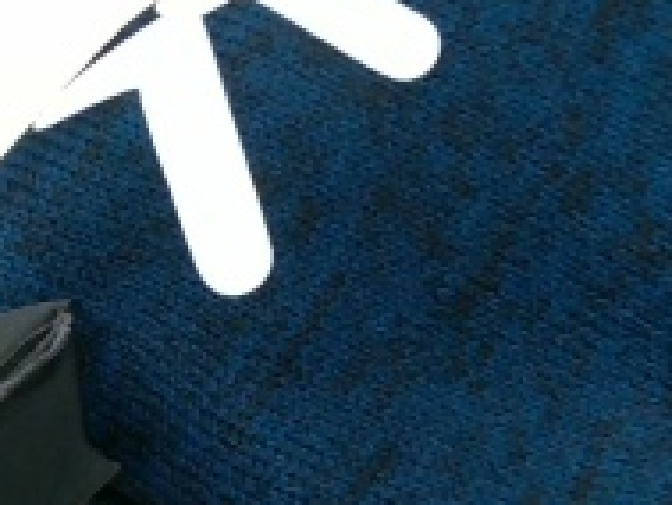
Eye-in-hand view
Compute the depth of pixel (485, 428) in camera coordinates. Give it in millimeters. Pixel (485, 428) sits about 96 millimeters away.
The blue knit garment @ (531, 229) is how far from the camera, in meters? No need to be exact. 0.10 meters.
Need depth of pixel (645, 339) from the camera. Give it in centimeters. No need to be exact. 10 centimeters.
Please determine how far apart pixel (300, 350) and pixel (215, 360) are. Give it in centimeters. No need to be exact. Around 1 centimeter.
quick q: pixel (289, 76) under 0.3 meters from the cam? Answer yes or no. Yes.
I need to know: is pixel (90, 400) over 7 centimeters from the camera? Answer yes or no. Yes.
